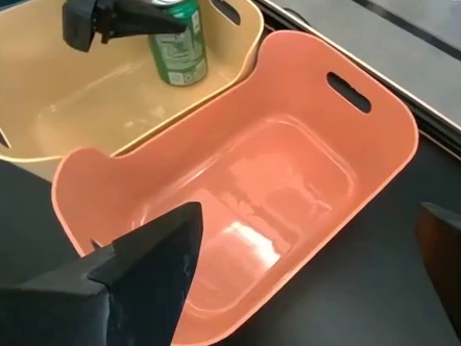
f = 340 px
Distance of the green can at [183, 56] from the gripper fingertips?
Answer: 33.6 cm
